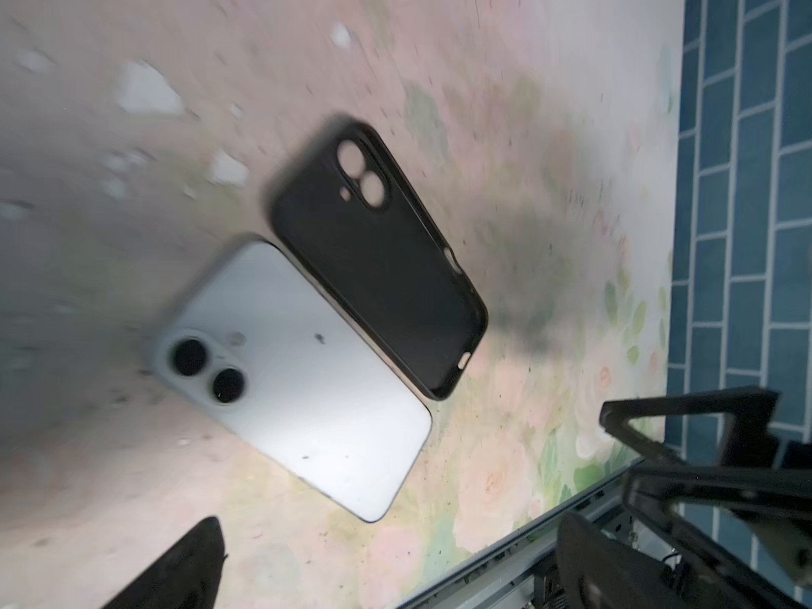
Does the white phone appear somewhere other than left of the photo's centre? no
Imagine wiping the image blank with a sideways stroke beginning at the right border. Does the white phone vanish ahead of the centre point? no
